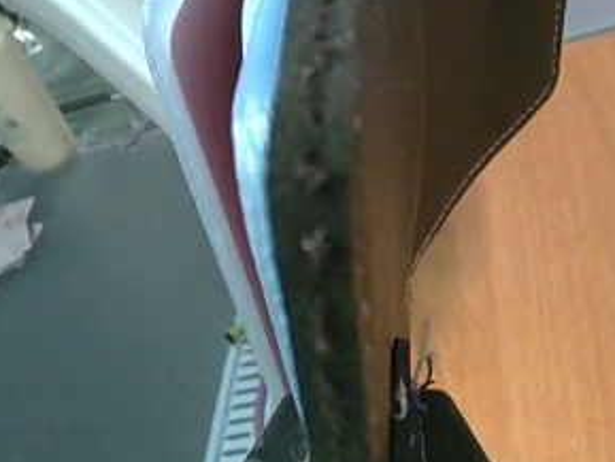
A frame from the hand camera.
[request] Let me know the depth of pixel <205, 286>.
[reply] Pixel <205, 286> sits about 66.7 centimeters away.
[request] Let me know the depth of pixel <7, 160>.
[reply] Pixel <7, 160> sits about 92.9 centimeters away.
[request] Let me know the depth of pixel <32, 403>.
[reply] Pixel <32, 403> sits about 65.6 centimeters away.
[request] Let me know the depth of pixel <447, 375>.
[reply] Pixel <447, 375> sits about 52.3 centimeters away.
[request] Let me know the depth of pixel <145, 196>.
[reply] Pixel <145, 196> sits about 78.4 centimeters away.
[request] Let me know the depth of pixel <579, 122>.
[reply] Pixel <579, 122> sits about 62.4 centimeters away.
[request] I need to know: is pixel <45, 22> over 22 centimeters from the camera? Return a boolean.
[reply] True
